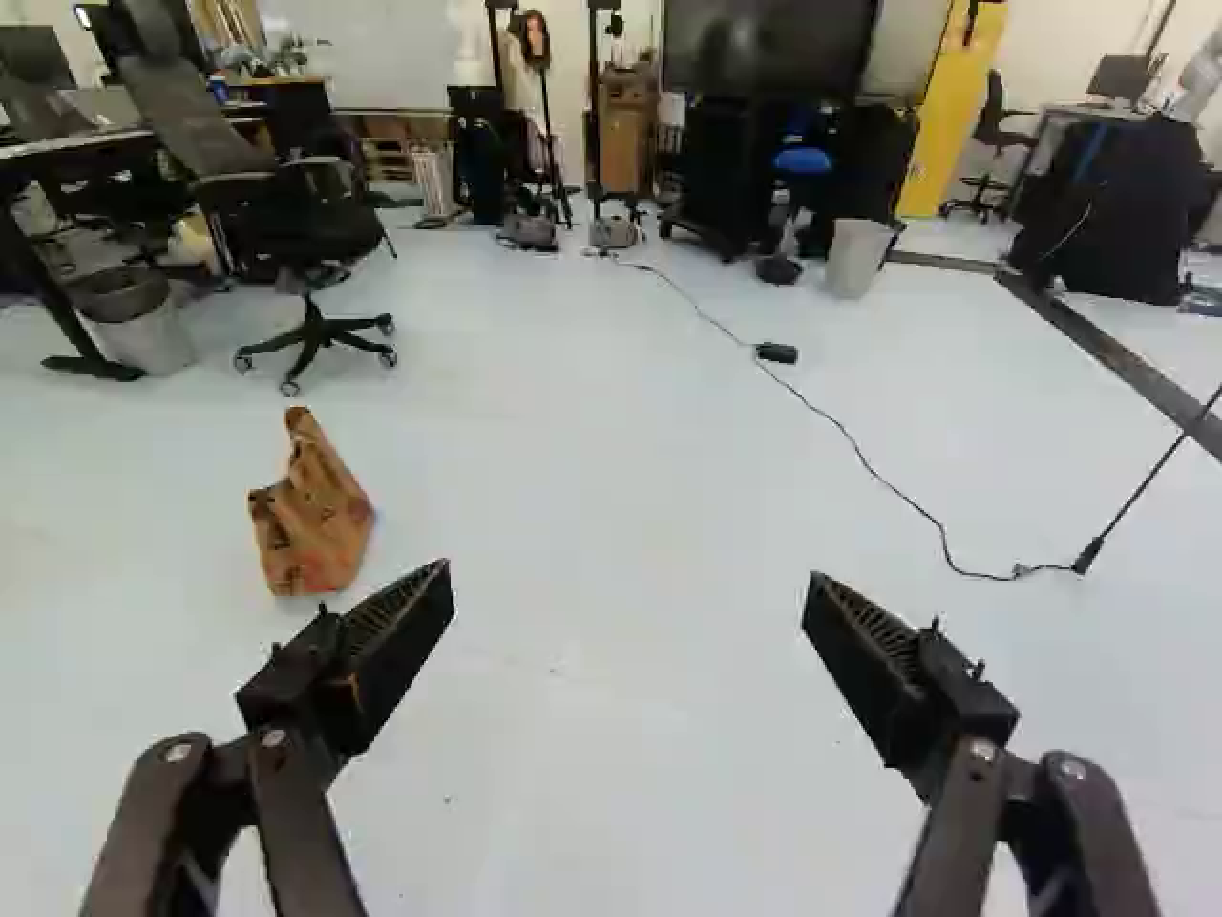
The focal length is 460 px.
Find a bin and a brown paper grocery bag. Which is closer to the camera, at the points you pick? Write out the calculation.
Bin: at (136, 321), depth: about 179.5 cm
Brown paper grocery bag: at (310, 512), depth: about 109.1 cm
Compare the depths: 109.1 < 179.5
Closer to the camera: brown paper grocery bag
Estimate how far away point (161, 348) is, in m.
1.902
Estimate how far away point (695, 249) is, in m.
3.583
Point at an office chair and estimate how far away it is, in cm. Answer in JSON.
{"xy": [306, 230], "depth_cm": 165.7}
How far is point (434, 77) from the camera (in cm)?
428.2
